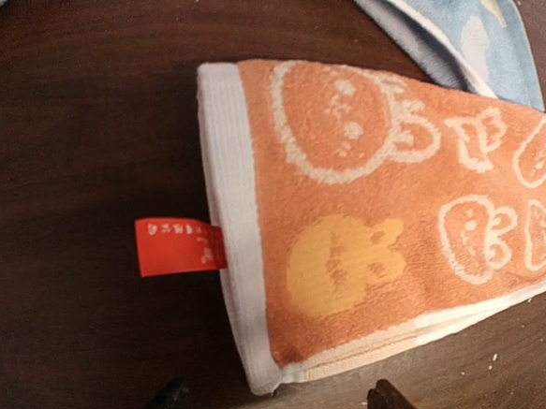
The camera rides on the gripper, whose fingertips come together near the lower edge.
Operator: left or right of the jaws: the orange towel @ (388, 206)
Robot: The orange towel @ (388, 206)? right.
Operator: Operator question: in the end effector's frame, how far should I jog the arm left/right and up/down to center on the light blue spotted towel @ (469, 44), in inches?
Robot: Shift 4.2in to the right and 5.1in up.
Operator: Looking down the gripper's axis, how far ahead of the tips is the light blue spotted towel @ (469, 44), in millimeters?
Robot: 103mm along the approach axis.
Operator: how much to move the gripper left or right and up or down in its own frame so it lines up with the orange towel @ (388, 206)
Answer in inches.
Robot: It's 1.6in to the right and 1.9in up.
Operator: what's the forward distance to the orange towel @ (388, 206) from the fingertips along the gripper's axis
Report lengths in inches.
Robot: It's 1.8in.
